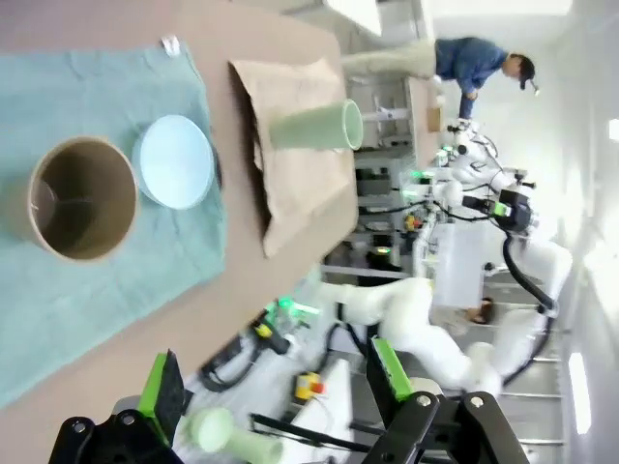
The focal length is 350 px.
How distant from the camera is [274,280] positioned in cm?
71.0

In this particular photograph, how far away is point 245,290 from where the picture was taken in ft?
2.063

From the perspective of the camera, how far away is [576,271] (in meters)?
3.195

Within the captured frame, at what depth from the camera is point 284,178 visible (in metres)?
0.704

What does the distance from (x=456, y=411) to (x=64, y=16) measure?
0.487 metres

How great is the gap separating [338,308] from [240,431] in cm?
43.2

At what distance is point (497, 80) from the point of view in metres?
3.707

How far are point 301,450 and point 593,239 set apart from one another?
11.702ft

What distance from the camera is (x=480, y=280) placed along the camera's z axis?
2.160 meters

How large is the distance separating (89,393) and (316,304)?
0.728 meters

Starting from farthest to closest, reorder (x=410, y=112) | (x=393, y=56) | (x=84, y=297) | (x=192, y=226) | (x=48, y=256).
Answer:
(x=393, y=56), (x=410, y=112), (x=192, y=226), (x=84, y=297), (x=48, y=256)

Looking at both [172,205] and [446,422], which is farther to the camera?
[172,205]

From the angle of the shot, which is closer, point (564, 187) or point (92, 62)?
point (92, 62)

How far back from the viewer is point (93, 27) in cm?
31.6

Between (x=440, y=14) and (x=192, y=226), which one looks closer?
(x=192, y=226)

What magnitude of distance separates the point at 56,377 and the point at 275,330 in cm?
63.4

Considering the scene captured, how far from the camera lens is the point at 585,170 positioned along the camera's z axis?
115.33 inches

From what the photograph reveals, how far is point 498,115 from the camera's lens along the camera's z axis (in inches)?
152.55

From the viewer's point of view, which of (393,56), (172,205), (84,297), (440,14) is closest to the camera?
(84,297)

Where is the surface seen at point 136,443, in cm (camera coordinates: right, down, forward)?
(-4.7, 5.7, 8.0)

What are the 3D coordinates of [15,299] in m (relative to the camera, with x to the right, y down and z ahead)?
(-0.294, 0.061, 0.271)

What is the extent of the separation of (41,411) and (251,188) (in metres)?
0.490

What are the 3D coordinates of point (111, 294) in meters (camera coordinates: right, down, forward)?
(-0.227, 0.065, 0.373)
